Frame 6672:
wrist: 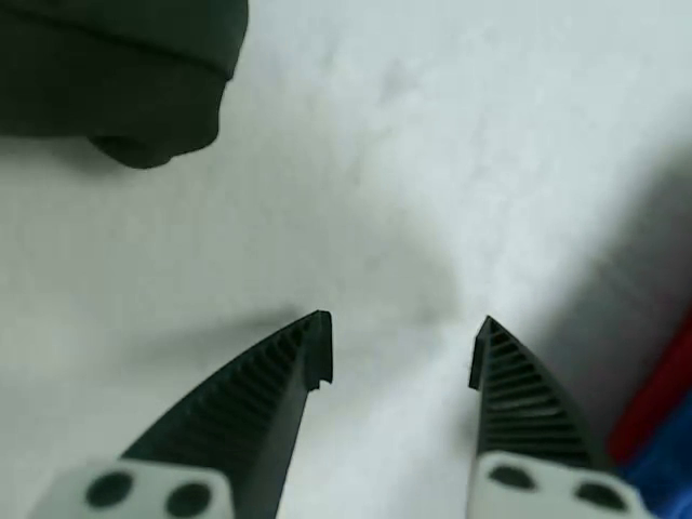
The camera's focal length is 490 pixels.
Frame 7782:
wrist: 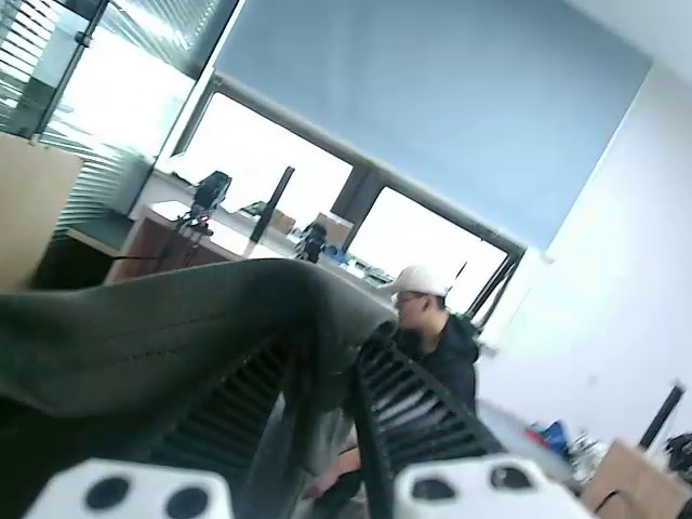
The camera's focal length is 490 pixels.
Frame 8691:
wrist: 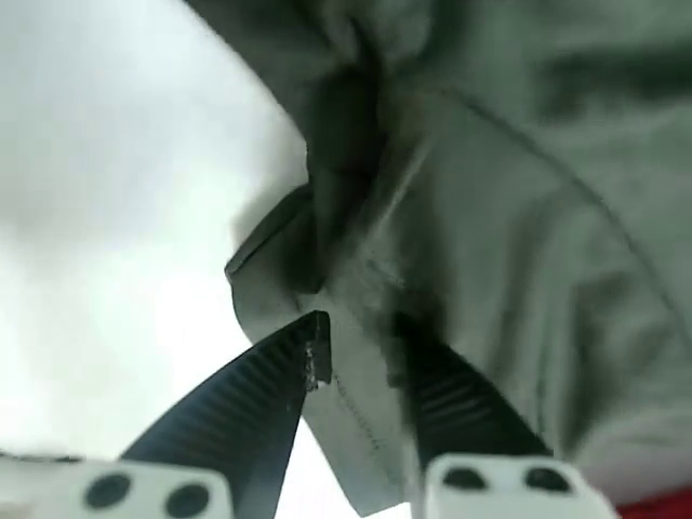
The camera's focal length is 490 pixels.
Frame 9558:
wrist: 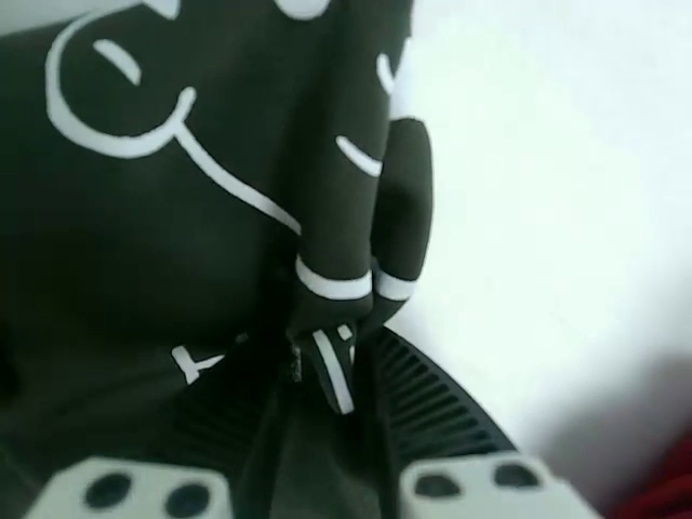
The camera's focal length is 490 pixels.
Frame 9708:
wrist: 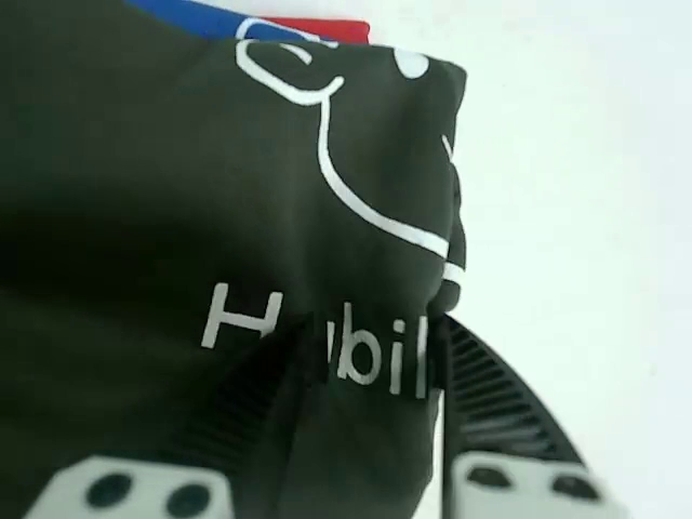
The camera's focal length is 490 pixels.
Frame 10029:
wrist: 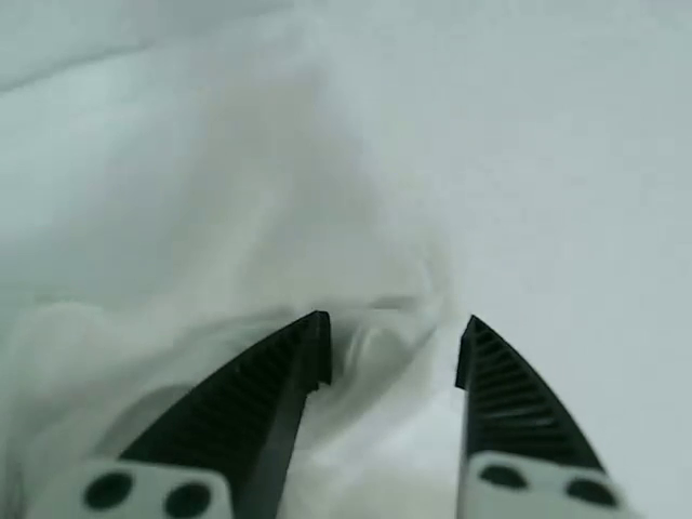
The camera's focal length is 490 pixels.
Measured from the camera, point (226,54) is 15 cm away.
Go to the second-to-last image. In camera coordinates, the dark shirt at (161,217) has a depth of 12 cm.
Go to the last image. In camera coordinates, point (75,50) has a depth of 15 cm.
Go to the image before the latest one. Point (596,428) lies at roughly 21 cm from the camera.
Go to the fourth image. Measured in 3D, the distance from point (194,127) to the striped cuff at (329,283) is 4 cm.
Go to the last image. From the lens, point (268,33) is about 16 cm away.
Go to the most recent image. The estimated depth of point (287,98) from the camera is 16 cm.
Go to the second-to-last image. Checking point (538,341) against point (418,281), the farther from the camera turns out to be point (538,341).
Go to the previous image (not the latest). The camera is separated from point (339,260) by 13 cm.
